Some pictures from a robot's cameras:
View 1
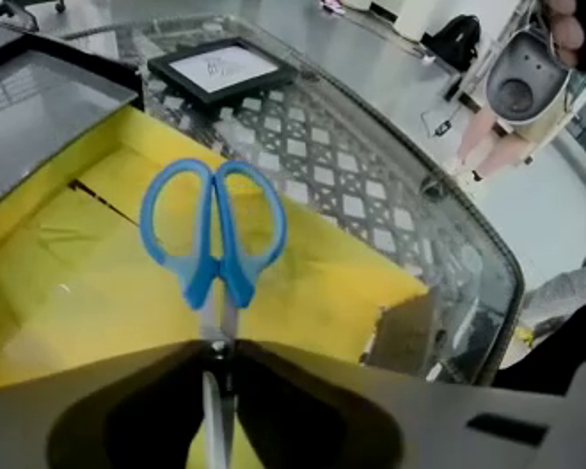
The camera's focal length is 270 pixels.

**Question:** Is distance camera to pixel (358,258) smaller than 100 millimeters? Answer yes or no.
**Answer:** no

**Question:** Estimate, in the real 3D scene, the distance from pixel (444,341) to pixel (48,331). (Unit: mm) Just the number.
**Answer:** 290

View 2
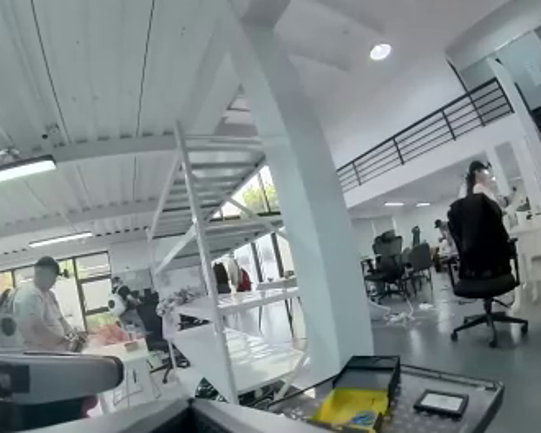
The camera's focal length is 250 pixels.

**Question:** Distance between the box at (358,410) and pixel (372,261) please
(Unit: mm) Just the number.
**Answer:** 4438

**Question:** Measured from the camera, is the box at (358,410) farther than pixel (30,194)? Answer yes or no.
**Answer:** no

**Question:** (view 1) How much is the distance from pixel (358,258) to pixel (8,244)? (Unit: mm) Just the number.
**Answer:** 230

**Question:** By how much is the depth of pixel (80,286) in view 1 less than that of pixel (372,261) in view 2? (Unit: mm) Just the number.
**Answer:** 4664

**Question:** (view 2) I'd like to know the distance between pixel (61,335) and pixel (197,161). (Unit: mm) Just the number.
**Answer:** 1626

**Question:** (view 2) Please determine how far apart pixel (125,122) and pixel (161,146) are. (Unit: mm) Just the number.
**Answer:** 480

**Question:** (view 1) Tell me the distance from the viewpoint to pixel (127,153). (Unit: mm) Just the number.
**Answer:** 178

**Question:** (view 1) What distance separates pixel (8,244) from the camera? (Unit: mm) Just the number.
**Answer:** 113

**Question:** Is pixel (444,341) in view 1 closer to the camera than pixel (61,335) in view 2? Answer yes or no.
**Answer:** yes

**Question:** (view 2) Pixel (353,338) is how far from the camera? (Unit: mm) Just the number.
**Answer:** 1086

